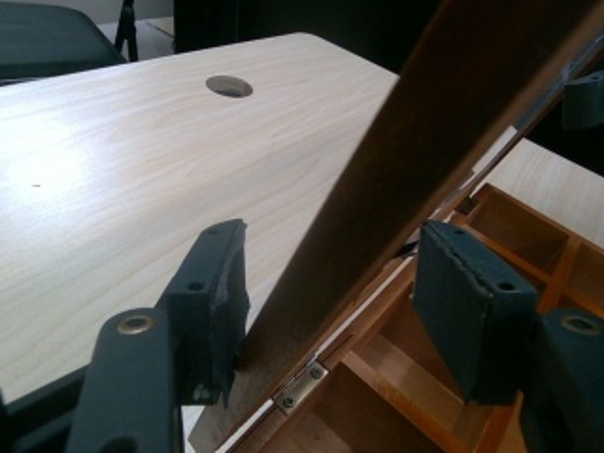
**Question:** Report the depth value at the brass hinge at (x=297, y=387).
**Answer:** The camera is 15.2 cm from the brass hinge at (x=297, y=387).

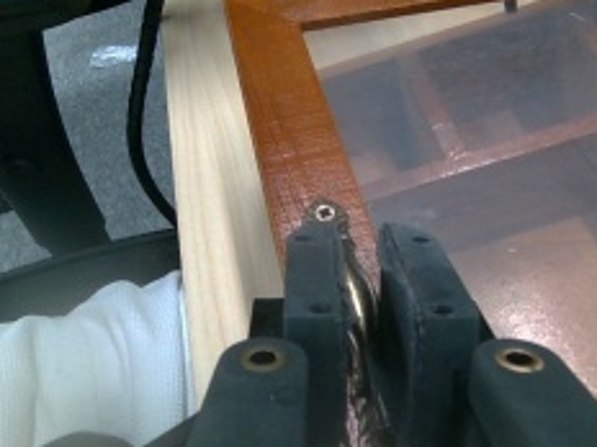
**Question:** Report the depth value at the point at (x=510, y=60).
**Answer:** The camera is 21.4 cm from the point at (x=510, y=60).

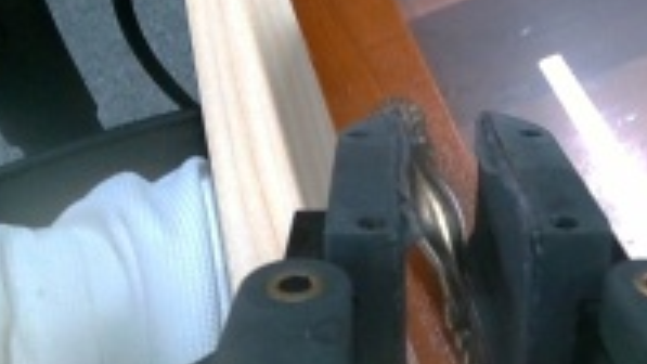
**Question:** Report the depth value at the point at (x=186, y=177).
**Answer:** The camera is 34.0 cm from the point at (x=186, y=177).

